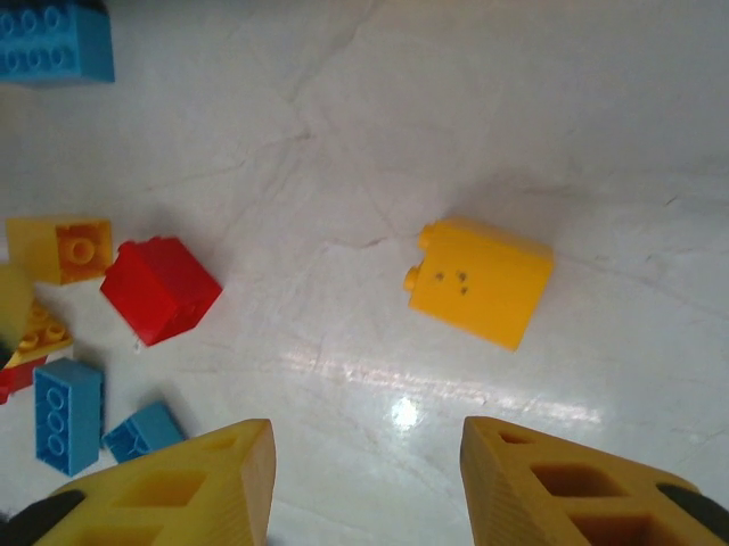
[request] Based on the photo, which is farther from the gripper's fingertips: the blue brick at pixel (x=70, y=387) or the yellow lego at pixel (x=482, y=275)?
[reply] The blue brick
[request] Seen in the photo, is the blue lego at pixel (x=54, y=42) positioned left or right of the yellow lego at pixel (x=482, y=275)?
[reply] Left
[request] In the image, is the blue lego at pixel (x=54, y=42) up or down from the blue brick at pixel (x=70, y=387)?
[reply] Up
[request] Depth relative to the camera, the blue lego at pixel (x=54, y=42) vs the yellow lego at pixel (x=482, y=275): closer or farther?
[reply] Farther
